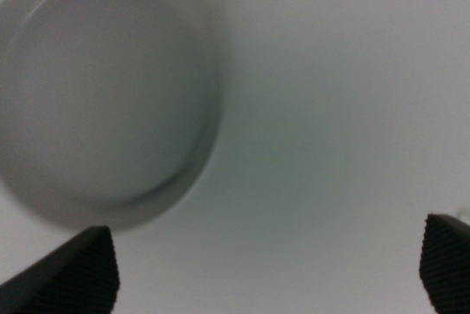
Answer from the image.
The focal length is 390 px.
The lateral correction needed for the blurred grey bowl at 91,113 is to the left.
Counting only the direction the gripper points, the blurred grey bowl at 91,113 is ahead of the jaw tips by 0.188 meters.
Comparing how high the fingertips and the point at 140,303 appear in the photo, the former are higher.
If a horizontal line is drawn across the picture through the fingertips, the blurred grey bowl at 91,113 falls above it.
